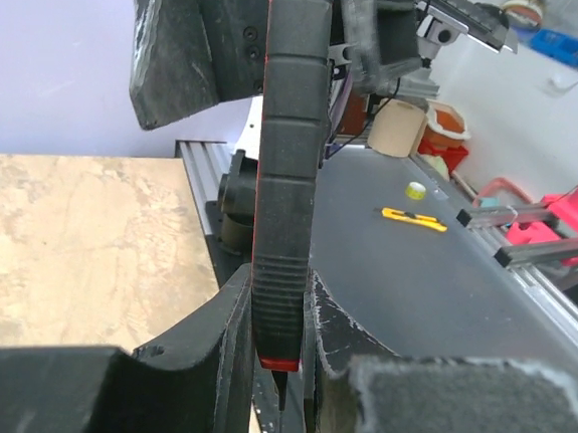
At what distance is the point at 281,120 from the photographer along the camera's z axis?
0.105 metres

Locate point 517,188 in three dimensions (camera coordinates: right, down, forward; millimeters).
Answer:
(1463, -180, 2446)

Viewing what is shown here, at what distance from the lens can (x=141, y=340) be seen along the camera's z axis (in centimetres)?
43.5

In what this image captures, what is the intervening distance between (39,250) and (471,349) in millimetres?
581

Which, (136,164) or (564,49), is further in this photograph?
(564,49)

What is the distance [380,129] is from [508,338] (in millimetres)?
548

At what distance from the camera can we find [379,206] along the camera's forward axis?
0.757 meters

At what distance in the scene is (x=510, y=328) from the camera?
58.5 cm

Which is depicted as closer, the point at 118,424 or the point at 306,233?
the point at 118,424

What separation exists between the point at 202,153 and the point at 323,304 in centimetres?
68.9

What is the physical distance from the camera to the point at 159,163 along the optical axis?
0.703m

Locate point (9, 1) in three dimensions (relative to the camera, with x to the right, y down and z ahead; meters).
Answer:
(-0.376, -0.290, 0.533)

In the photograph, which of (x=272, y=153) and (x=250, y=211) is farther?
(x=250, y=211)

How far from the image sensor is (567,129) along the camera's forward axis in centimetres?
214.6

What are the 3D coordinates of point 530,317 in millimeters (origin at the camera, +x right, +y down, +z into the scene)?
(389, 164, 615)

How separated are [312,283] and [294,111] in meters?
0.053

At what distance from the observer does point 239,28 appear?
17.3 centimetres

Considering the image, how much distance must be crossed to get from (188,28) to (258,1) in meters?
0.037

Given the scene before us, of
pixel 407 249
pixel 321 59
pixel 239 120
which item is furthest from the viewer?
pixel 239 120

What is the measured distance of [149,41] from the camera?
12.1 centimetres

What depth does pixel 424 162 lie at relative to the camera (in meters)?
0.971

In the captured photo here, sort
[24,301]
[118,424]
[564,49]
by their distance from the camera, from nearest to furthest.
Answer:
1. [118,424]
2. [24,301]
3. [564,49]

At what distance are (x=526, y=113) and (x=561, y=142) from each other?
11.68 inches
